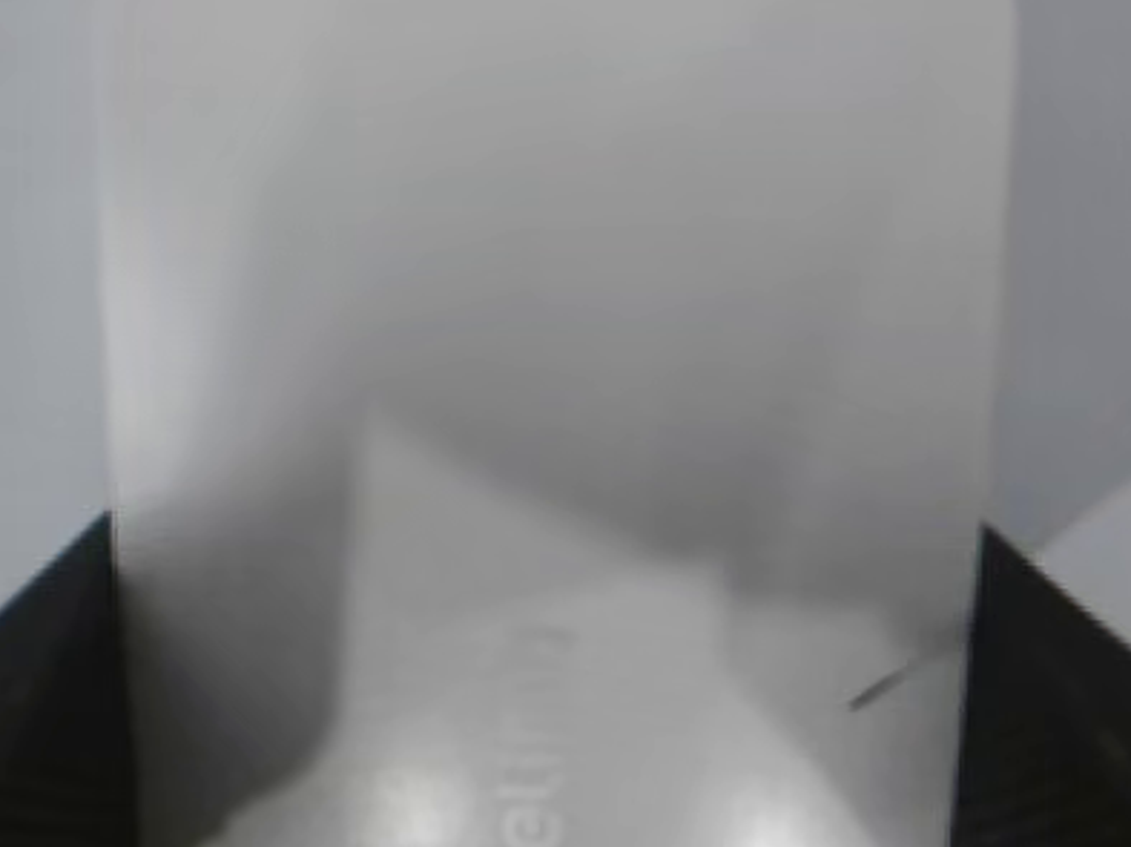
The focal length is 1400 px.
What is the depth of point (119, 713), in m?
0.101
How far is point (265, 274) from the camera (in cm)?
9.5
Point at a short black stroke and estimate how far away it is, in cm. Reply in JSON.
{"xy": [885, 681], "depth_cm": 10.0}
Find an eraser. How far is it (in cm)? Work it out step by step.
Location: (552, 374)
Edges: (110, 417), (988, 417)
Apparent size = 988 - 110 = 878 px
True size ~ 6.0 cm
Distance from the camera = focal length * true size / apparent size = 1400 * 6.0 / 878 = 9.6 cm
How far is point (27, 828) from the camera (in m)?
0.083
